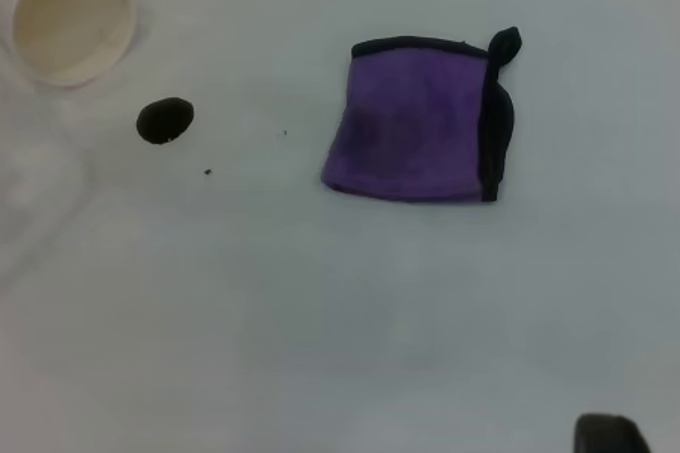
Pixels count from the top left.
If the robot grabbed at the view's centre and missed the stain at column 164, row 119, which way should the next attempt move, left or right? Left
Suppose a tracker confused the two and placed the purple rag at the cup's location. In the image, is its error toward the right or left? Left
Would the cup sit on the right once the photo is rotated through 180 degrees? Yes
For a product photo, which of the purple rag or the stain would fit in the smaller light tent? The stain
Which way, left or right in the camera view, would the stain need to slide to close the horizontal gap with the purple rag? Right
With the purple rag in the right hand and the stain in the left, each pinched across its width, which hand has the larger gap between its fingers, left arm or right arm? Right arm
